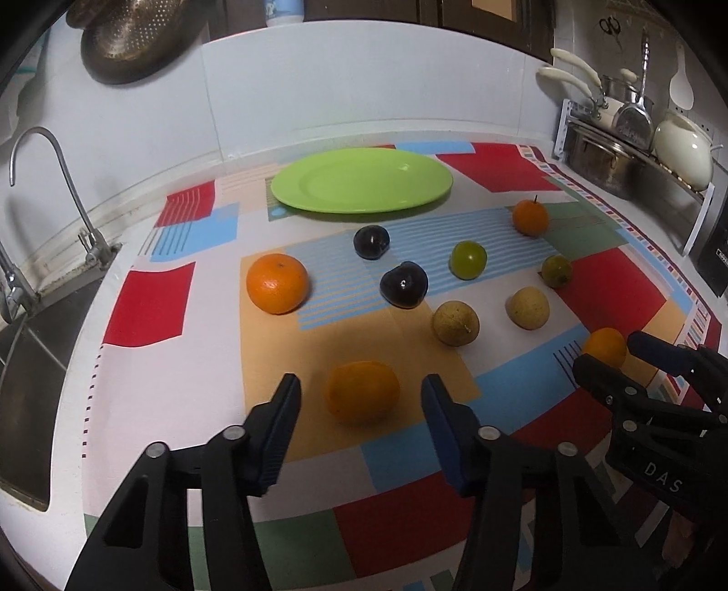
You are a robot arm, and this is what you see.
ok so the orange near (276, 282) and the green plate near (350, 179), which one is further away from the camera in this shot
The green plate.
